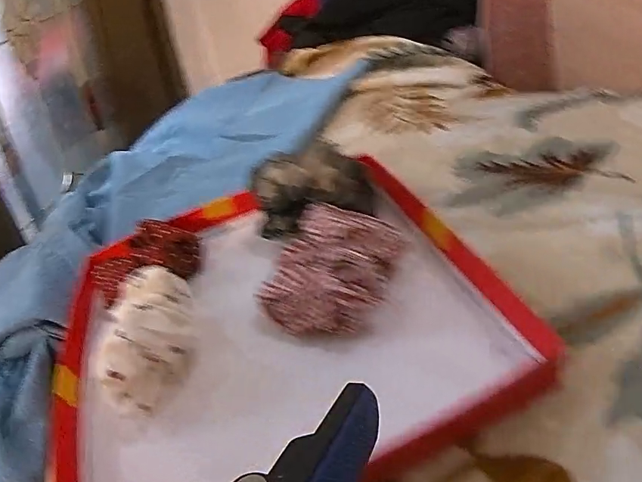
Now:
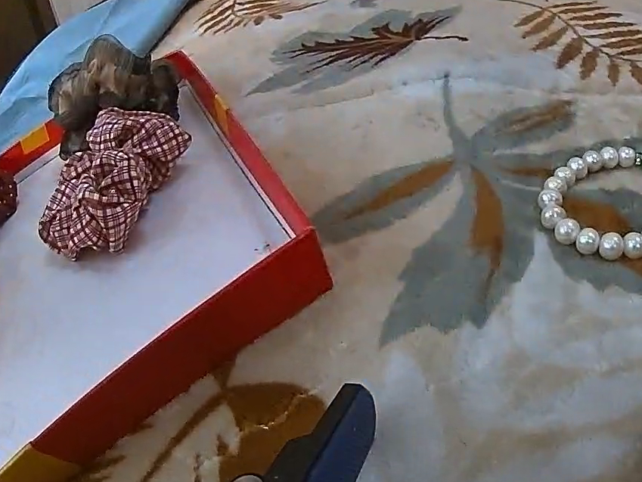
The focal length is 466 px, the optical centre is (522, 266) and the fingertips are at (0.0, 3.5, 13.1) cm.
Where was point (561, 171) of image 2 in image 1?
out of view
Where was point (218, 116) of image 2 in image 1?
[431, 229]
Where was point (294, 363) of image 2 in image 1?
[538, 441]
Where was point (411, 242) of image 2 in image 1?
[616, 355]
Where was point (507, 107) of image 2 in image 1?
out of view
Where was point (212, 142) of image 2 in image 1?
[419, 248]
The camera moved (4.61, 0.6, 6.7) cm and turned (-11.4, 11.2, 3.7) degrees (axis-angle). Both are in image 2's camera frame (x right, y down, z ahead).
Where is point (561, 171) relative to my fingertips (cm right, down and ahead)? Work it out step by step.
Same point in image 1: out of view, so can't triangulate
Depth: about 19.8 cm
Right of the camera = (x - centre x) * depth / focal length = (561 - 522) * 19.8 / 466 = 1.7 cm
Down from the camera = (y - centre y) * depth / focal length = (171 - 266) * 19.8 / 466 = -4.0 cm
From the fingertips = (right, down, depth) - fingertips = (1.7, -4.0, 19.8) - (0.0, 3.5, 13.1) = (1.7, -7.5, 6.7) cm
Would closing now pinch that exact spot? no
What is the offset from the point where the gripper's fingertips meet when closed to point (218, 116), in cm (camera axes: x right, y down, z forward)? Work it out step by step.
Same point in image 1: (431, 229)
Lens distortion: too large to triangulate
Depth: about 20.2 cm
Right of the camera: about -16.4 cm
Down from the camera: about -8.1 cm
From the fingertips = (right, down, depth) - fingertips = (-16.4, -8.1, 20.2) - (0.0, 3.5, 13.1) = (-16.4, -11.6, 7.1) cm
Would closing now pinch that exact spot? no
